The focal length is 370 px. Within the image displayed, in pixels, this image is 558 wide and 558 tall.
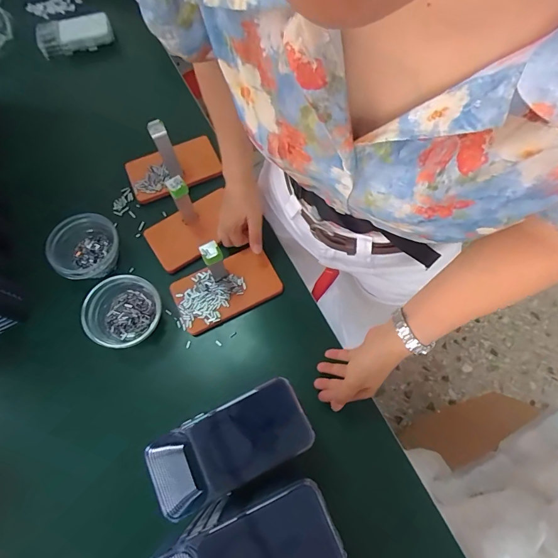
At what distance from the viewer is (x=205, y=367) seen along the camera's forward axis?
591 mm

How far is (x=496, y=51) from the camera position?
171mm

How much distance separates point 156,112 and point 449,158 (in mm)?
1009

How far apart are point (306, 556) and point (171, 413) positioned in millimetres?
354

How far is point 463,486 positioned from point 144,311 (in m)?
0.664

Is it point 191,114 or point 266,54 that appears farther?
point 191,114

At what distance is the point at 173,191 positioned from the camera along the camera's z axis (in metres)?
0.552

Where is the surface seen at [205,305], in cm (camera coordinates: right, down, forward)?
(-12.0, 4.4, 60.0)

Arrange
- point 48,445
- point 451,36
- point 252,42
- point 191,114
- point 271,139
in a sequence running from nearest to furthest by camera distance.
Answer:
point 451,36 < point 252,42 < point 271,139 < point 48,445 < point 191,114

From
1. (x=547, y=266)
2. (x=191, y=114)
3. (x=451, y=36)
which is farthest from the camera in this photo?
(x=191, y=114)

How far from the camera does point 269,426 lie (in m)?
0.386

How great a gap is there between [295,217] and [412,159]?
0.876 feet

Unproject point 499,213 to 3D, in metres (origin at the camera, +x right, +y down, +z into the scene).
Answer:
(0.145, -0.043, 0.242)

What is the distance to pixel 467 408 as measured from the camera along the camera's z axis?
37.95 inches

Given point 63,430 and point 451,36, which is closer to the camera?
point 451,36

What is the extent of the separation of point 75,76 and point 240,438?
825 millimetres

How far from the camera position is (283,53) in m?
0.218

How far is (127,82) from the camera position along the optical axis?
2.932 ft

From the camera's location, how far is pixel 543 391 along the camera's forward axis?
118.8 cm

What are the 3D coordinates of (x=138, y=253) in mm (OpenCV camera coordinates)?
(-250, -45, 654)

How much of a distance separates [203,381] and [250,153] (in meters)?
0.361

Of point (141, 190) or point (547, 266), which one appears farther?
point (141, 190)

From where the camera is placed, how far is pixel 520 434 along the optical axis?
0.761 metres
